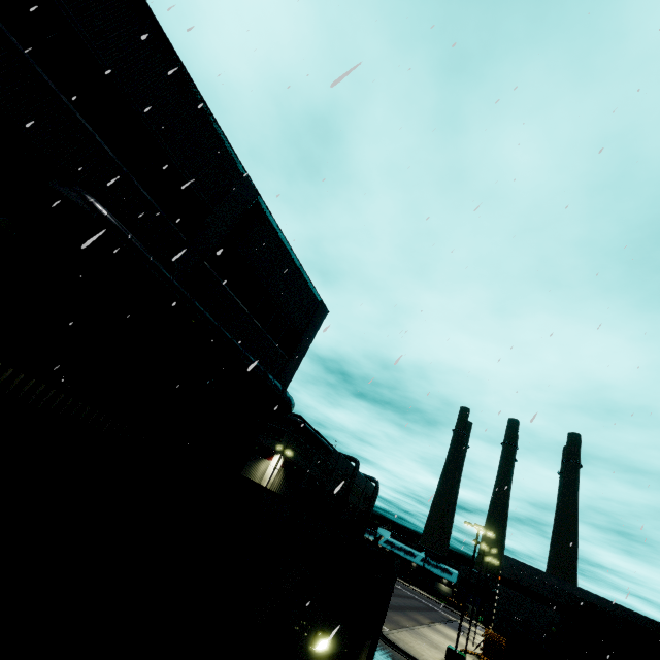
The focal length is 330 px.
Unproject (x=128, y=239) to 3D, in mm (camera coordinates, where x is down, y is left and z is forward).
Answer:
(-2574, 5751, 9414)

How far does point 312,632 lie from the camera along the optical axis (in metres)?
7.02

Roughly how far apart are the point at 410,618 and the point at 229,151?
1994 inches

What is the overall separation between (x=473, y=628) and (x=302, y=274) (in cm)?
7921

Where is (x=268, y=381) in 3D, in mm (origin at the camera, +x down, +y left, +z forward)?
(2313, 2780, 14953)

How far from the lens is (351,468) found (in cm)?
6222

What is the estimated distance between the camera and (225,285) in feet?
45.2

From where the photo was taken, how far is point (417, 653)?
77.6ft

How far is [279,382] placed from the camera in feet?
56.1

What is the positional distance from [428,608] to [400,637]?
4309cm

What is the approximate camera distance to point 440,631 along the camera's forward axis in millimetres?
38625

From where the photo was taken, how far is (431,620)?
46312mm

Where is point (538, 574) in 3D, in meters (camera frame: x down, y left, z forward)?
(30.68, -26.16, 41.34)

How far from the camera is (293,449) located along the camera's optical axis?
4628 centimetres

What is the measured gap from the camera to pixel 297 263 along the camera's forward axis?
17.3 metres
